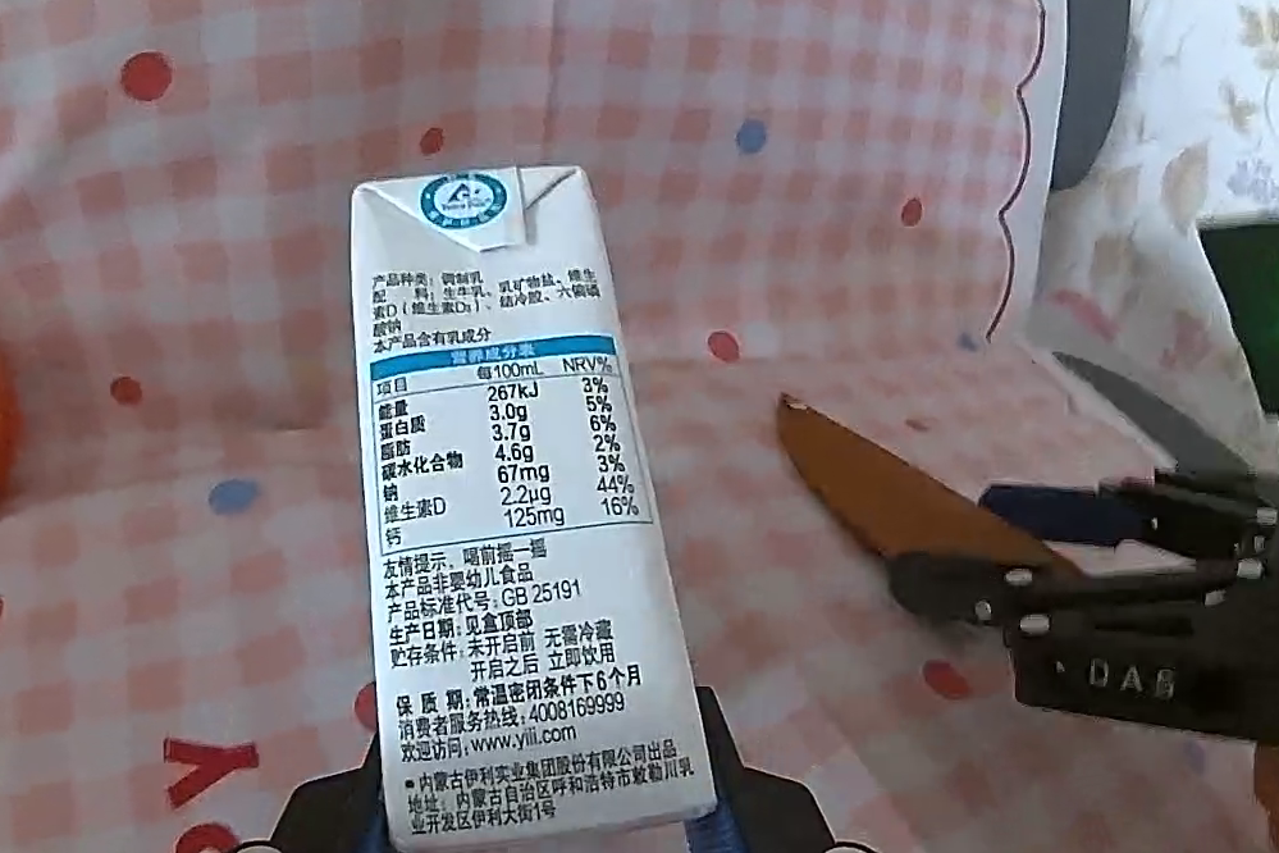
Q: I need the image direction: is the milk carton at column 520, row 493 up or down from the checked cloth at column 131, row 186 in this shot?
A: down
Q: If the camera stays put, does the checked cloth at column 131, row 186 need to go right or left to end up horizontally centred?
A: right
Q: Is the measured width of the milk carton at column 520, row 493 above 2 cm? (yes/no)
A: yes
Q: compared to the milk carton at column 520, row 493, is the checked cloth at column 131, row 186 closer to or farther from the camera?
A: farther
